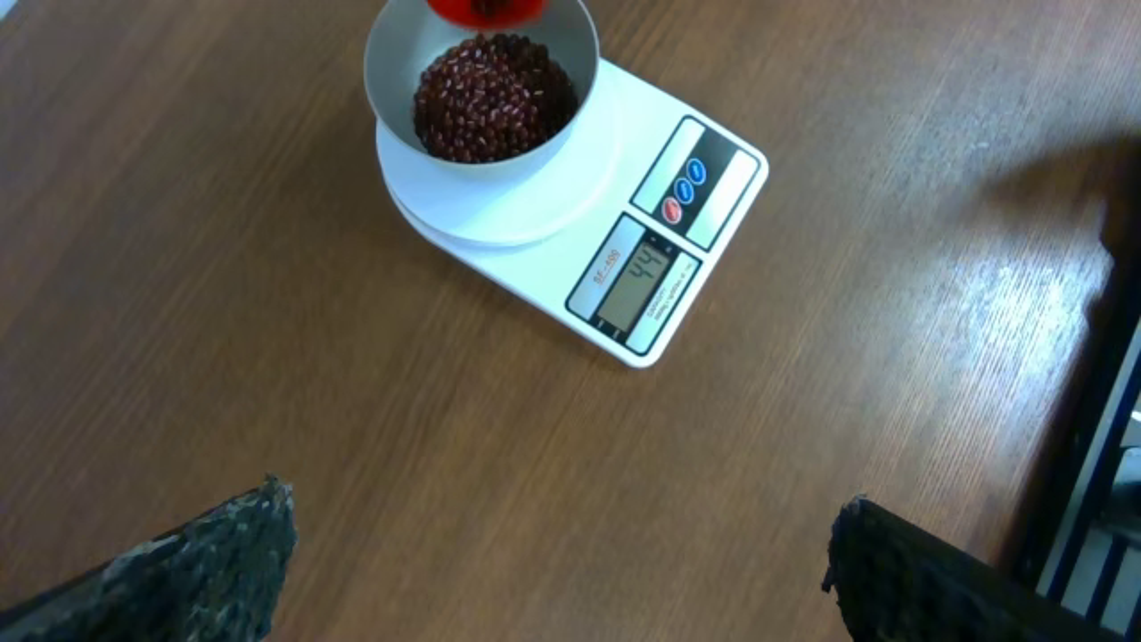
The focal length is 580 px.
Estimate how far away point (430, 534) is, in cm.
33.1
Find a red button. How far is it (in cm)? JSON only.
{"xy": [671, 207], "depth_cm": 34.4}
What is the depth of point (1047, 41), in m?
0.378
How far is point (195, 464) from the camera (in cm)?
34.4
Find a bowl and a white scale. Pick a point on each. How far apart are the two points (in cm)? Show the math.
Bowl: at (414, 34), depth: about 32.0 cm
White scale: at (599, 234), depth: about 33.8 cm
Difference across the image: about 15.0 cm
Depth difference = 33.8 - 32.0 = 1.8 cm
Distance = sqrt(difference across the image^2 + depth difference^2) = sqrt(15.0^2 + 1.8^2) = 15.1 cm
